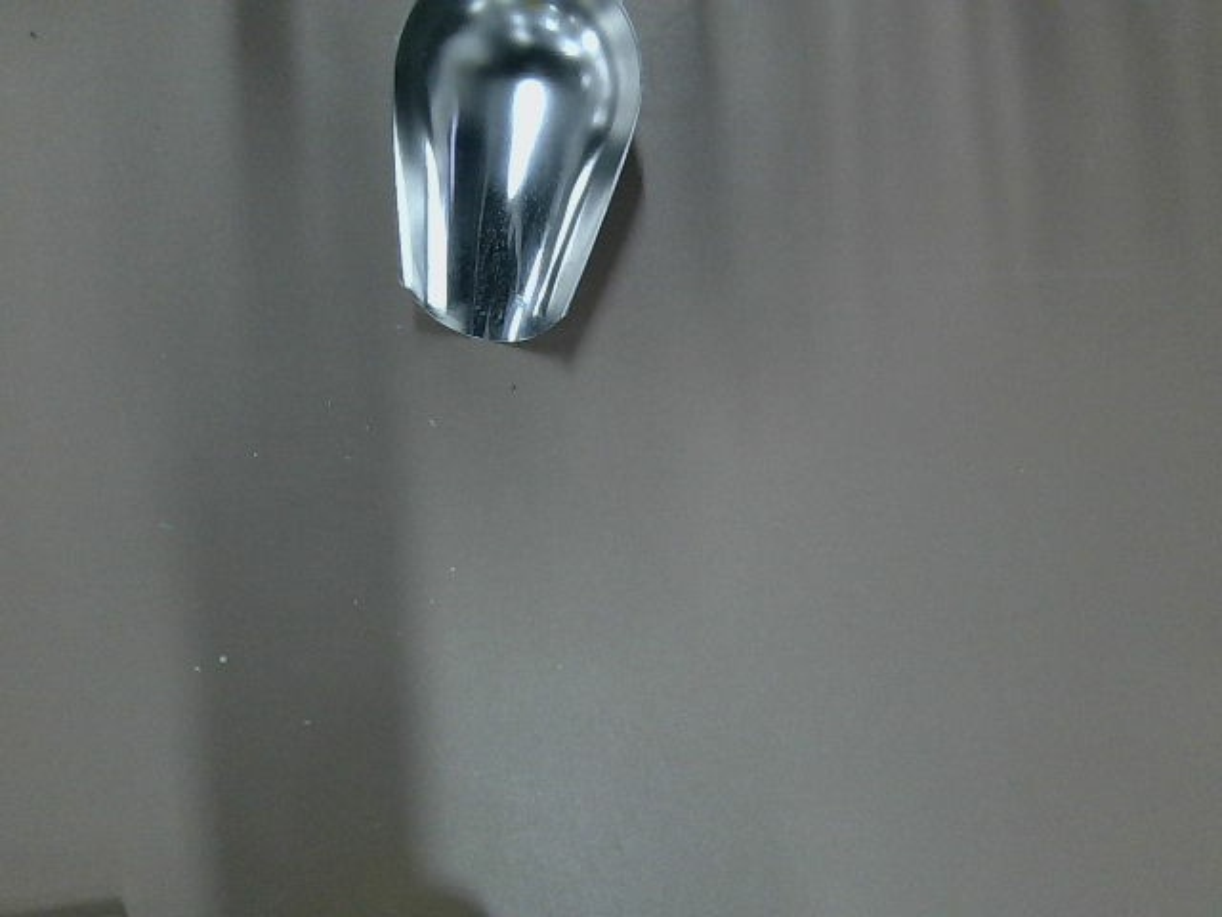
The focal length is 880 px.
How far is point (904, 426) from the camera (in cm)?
38.7
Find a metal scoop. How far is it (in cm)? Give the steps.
Position in the image: (516, 90)
Endpoints: (396, 170), (619, 170)
Span in pixels = 619 - 396 = 223 px
Actual span ≈ 8.9 cm
Distance from the camera = focal length * actual span / span in pixels = 880 * 8.9 / 223 = 35.1 cm
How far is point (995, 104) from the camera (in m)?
0.392
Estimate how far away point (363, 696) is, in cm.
37.3
